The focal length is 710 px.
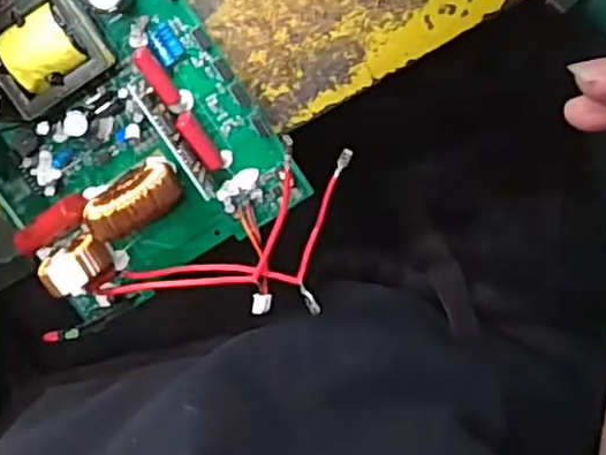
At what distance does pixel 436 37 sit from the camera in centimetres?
32.6

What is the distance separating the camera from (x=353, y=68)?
0.329m

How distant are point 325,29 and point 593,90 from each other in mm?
142

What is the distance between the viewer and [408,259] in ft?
1.510

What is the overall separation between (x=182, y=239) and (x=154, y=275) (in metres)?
0.022

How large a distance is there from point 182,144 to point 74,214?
0.057 meters

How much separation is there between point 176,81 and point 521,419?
9.37 inches

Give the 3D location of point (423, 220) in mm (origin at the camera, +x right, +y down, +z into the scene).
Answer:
(78, -7, 482)

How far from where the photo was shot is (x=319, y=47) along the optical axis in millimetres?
325

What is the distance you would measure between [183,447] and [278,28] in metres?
0.183

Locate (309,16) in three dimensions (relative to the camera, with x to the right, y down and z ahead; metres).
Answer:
(0.003, -0.098, 0.320)

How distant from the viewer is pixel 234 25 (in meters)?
0.320

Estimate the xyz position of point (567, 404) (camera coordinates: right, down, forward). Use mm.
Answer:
(134, 87, 397)

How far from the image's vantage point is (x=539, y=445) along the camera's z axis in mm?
372

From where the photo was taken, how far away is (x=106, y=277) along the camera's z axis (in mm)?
344

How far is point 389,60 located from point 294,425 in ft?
0.557

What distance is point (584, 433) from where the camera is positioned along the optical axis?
0.380 m

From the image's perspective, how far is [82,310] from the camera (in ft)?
1.154
